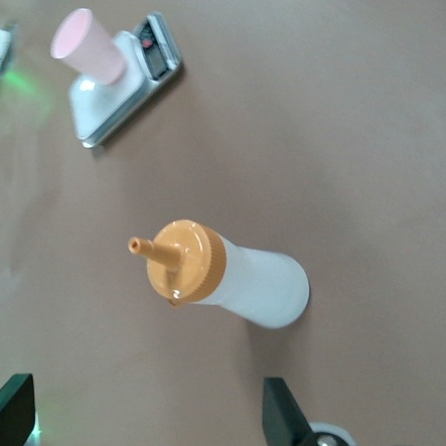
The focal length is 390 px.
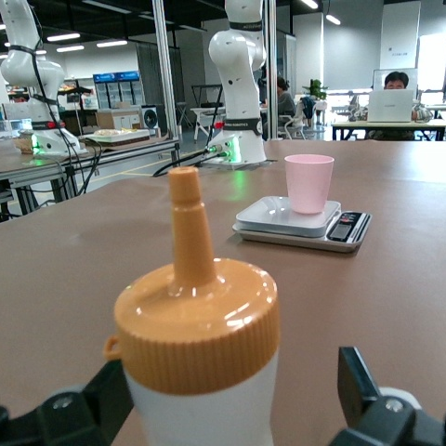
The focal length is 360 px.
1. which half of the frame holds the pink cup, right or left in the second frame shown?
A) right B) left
A
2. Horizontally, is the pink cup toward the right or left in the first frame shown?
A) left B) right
A
